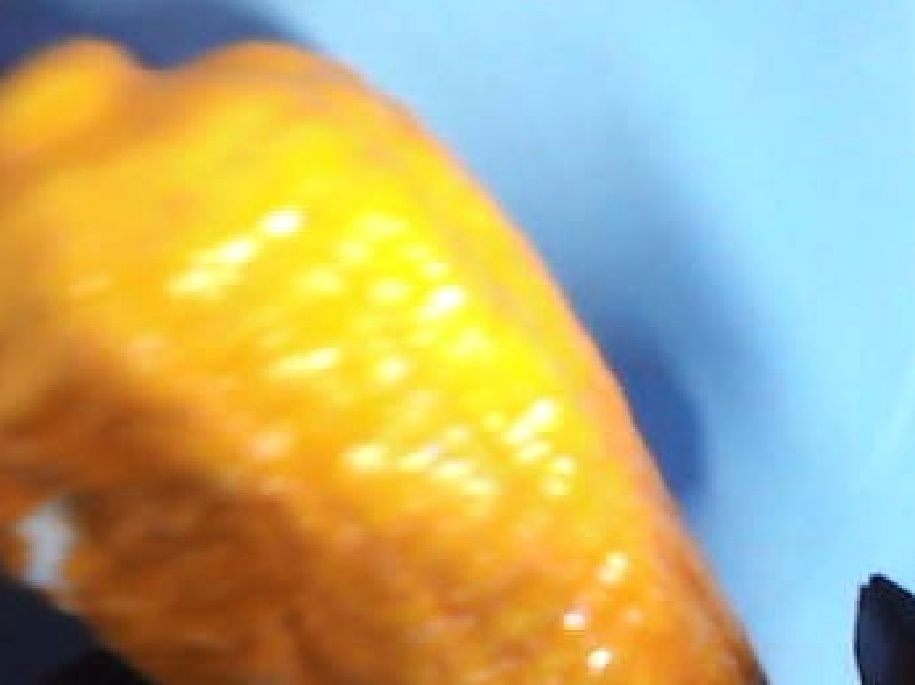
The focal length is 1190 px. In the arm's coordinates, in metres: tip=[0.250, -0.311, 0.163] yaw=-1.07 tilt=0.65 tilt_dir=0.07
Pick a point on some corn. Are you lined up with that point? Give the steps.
Corn: at (336, 486)
Where the gripper would land if it went straight down: (551, 615)
Offset right in the picture ≈ -0.027 m
Offset up in the picture ≈ 0.010 m
Picture right, in the arm's axes = (cos(yaw), sin(yaw)) = (cos(-1.07), sin(-1.07)) = (0.480, -0.877)
Picture up, in the arm's axes = (-sin(yaw), cos(yaw)) = (0.877, 0.480)
Move = offset right × picture right + offset up × picture up = -0.027 × (0.480, -0.877) + 0.010 × (0.877, 0.480) = (-0.004, 0.028) m
Target = tip + move = (0.250, -0.311) + (-0.004, 0.028) = (0.246, -0.283) m
Length of the move = √((-0.004)² + 0.028²) = 0.028 m
Lined up (within 0.02 m)? 0.028 ≥ 0.02, so no
